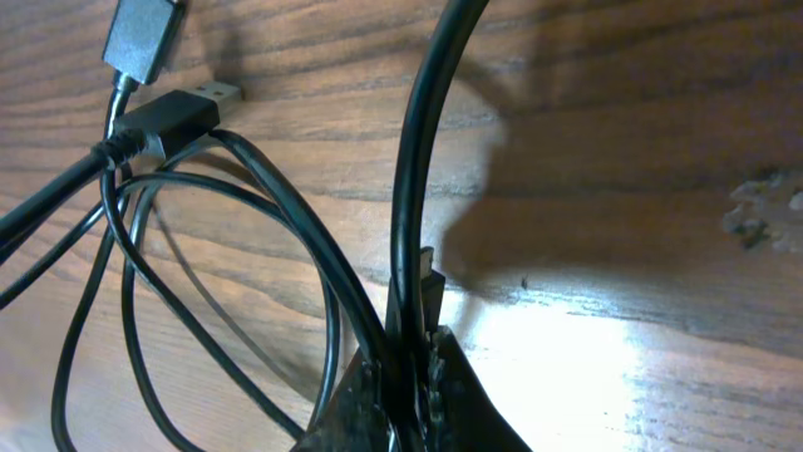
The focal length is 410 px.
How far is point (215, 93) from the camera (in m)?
0.118
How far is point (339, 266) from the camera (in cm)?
8.6
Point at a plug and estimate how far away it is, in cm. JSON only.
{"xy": [148, 30], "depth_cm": 11.9}
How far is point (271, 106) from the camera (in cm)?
11.8
